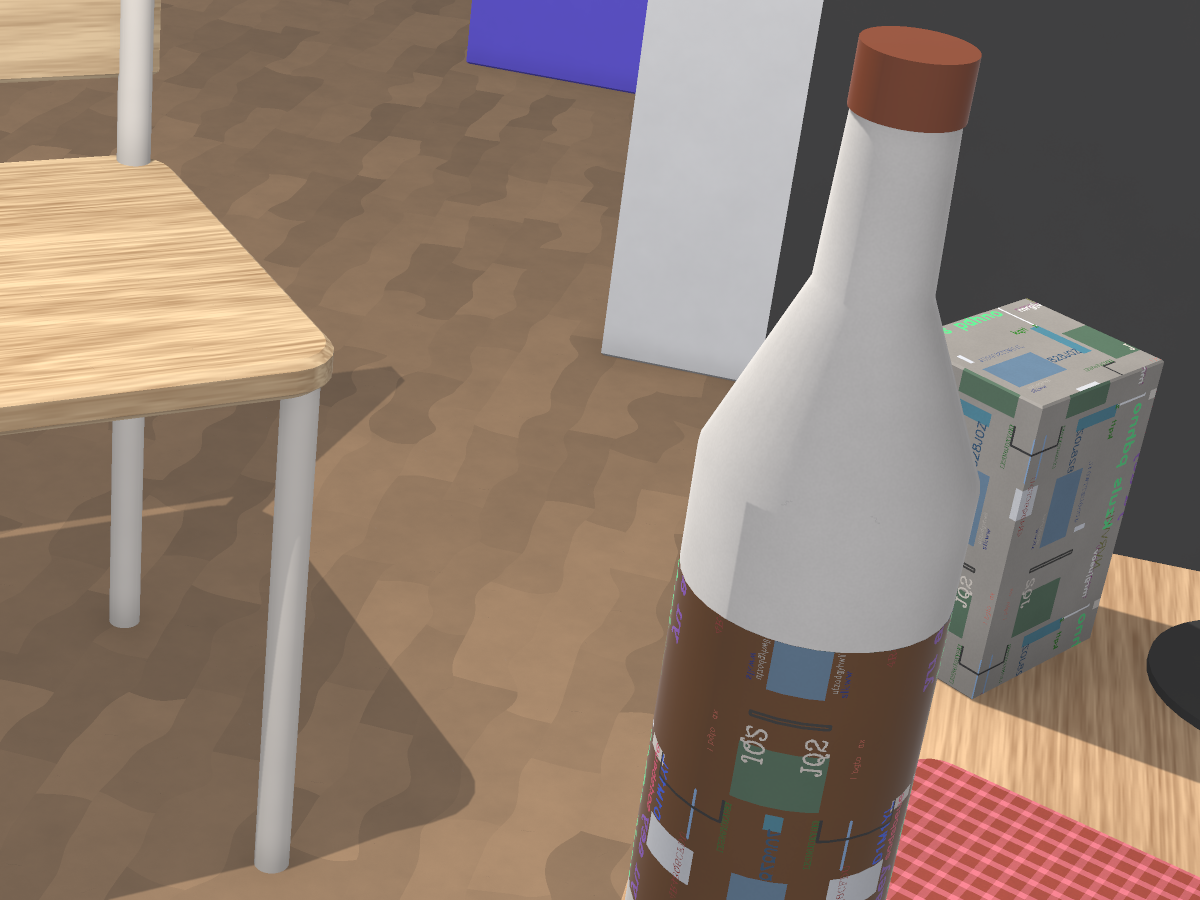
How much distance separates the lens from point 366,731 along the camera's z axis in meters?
1.894

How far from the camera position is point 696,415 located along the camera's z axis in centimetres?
253.7

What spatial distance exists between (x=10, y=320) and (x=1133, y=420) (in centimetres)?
92.4

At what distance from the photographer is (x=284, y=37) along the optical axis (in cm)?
364.2

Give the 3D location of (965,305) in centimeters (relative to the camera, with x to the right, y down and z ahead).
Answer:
(16.4, -6.5, 95.5)

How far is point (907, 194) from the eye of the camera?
0.517m

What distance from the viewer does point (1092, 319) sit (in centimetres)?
94.6

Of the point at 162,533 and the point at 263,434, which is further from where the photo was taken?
the point at 263,434

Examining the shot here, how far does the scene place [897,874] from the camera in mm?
715

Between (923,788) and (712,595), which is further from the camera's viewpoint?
(923,788)

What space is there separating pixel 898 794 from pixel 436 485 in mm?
1739

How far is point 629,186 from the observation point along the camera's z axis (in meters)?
2.549

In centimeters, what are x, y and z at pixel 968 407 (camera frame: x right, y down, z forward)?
(13.6, -1.6, 78.2)

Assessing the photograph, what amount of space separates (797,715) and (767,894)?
0.196 feet

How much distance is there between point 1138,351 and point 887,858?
0.946 ft

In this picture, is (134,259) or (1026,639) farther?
(134,259)

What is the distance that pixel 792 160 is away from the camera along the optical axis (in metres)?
2.492

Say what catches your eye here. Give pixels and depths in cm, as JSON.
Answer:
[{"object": "box", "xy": [1040, 483], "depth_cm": 78.0}]
